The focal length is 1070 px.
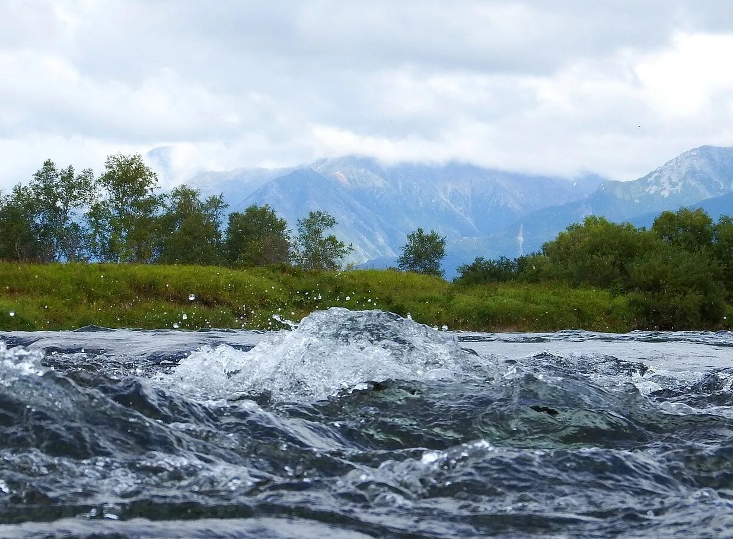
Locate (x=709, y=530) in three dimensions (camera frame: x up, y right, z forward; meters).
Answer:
(-1.26, 1.65, 5.25)

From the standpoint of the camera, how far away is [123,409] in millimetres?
7453

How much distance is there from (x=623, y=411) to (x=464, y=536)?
4819 millimetres

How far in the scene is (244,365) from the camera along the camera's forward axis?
1132 cm

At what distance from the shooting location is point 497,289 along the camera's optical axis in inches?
1640

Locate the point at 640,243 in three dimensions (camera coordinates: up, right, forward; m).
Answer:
(1.09, 11.62, 46.14)

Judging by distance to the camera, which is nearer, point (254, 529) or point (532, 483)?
point (254, 529)

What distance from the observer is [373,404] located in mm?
9334

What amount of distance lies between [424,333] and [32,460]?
680 cm

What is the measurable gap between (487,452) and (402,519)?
1.44 m

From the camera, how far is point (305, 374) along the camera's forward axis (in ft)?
34.8

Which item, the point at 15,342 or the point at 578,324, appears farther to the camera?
the point at 578,324

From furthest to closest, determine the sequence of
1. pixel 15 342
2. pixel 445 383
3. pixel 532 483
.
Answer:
1. pixel 15 342
2. pixel 445 383
3. pixel 532 483

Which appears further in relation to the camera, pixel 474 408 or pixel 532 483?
pixel 474 408

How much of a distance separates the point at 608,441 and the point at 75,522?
175 inches

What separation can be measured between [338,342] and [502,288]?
30.8 metres

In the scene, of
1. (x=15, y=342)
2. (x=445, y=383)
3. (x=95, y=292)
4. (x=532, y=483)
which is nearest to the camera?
(x=532, y=483)

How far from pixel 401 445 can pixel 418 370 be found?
3314 millimetres

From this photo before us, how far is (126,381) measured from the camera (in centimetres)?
861

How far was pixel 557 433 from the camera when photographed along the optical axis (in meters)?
8.43

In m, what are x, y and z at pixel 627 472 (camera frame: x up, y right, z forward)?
(-1.23, 1.58, 6.58)

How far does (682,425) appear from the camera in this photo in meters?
9.06

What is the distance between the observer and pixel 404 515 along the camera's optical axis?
5.46m
